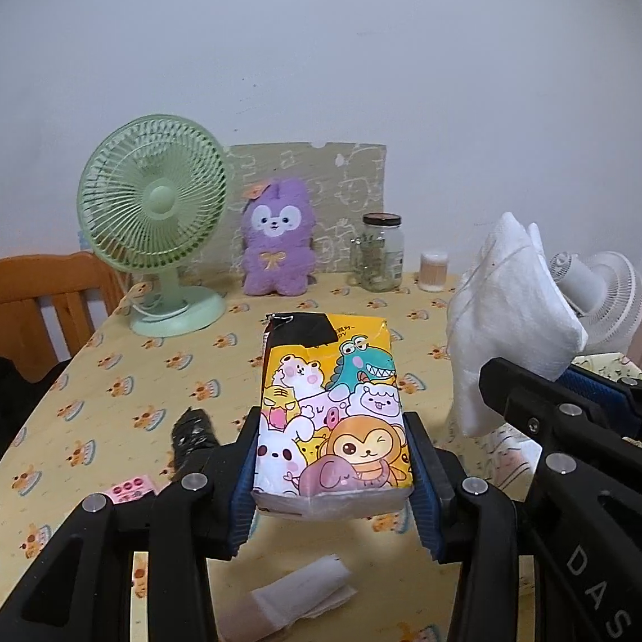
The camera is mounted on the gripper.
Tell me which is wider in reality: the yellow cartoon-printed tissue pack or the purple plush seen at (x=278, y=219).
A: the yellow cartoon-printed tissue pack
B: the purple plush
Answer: B
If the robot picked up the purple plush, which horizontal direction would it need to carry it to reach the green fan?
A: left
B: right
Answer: A
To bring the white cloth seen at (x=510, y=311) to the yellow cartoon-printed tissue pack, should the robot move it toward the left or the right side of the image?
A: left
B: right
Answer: A
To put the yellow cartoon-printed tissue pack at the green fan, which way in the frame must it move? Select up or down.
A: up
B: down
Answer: A
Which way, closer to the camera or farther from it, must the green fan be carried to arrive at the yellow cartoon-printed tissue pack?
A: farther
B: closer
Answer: B
